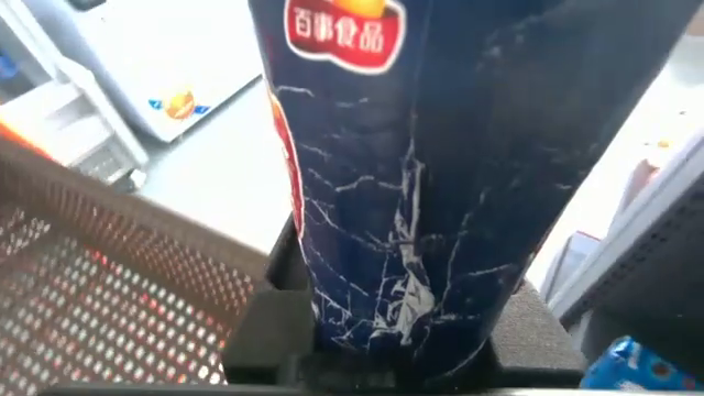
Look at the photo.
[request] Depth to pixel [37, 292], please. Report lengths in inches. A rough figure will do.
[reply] 12
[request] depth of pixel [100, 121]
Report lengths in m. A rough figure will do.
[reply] 1.13
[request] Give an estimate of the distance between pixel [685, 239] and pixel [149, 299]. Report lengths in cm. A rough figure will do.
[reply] 57
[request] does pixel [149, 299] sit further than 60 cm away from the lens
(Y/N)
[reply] N
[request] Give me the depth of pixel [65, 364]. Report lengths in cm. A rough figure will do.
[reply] 27
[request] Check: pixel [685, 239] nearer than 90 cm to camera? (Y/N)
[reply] Y
